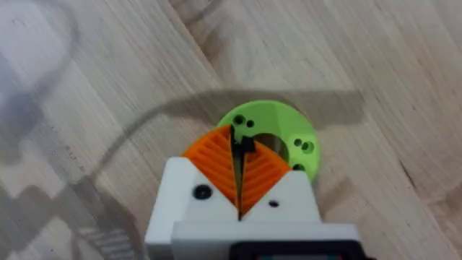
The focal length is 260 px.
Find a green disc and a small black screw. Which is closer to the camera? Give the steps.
Green disc: at (262, 116), depth ≈ 19.6 cm
Small black screw: at (203, 191), depth ≈ 14.2 cm
Comparison: 14.2 < 19.6
Closer to the camera: small black screw
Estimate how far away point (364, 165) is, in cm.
22.7
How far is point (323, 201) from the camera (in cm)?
22.8
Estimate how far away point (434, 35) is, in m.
0.222
